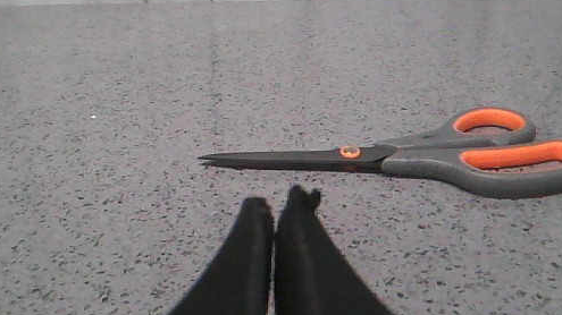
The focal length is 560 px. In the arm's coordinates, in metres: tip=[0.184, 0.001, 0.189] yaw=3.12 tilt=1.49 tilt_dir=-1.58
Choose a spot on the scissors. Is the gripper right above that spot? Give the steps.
Scissors: pixel (483, 152)
Spot straight below the gripper: below the image
Gap right in the image ≈ 0.108 m
Gap up in the image ≈ 0.158 m
Image right, in the arm's axes = (cos(yaw), sin(yaw)) = (cos(3.12), sin(3.12)) = (-1.000, 0.022)
Image up, in the arm's axes = (-sin(yaw), cos(yaw)) = (-0.022, -1.000)
Move = gap right · image right + gap up · image up = 0.108 · (-1.000, 0.022) + 0.158 · (-0.022, -1.000) = (-0.111, -0.156) m
Target = tip + move = (0.184, 0.001) + (-0.111, -0.156) = (0.073, -0.155) m
Length of the move = √((-0.111)² + (-0.156)²) = 0.191 m
Lined up (within 0.02 m)? 0.191 ≥ 0.02, so no
